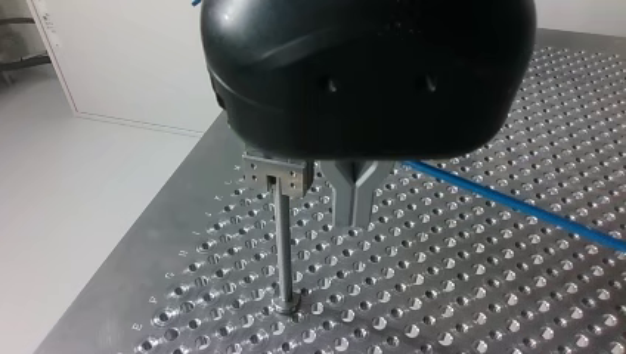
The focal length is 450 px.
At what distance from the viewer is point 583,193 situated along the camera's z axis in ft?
1.229

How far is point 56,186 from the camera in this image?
54.53 inches

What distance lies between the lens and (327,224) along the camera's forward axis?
1.127 feet

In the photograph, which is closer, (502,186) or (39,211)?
(502,186)

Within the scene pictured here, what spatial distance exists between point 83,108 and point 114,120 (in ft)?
0.371

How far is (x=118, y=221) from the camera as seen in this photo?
1.280 m

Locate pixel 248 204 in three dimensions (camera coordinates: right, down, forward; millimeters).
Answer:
(-55, 14, 363)

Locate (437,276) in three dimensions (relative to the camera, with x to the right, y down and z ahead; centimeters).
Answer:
(8.3, 6.2, 30.8)

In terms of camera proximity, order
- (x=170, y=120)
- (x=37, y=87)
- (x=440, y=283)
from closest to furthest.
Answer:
1. (x=440, y=283)
2. (x=170, y=120)
3. (x=37, y=87)

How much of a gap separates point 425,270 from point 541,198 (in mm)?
134

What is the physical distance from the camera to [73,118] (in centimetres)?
164.4

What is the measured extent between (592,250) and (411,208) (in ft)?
0.439

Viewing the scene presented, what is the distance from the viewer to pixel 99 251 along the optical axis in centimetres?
120.5

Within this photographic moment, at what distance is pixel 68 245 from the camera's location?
1.223m

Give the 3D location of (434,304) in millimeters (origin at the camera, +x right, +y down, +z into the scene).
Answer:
(76, 76, 291)

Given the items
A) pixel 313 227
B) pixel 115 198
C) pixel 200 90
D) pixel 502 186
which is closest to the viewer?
pixel 313 227

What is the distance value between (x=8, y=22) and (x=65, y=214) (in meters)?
0.872

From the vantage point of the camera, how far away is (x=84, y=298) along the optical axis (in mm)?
290

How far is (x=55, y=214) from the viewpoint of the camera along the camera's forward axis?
4.272 feet

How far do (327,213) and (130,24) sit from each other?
3.977 feet

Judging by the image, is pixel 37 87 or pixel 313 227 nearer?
pixel 313 227

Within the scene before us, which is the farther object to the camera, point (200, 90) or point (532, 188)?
point (200, 90)

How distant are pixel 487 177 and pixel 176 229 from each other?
261 mm
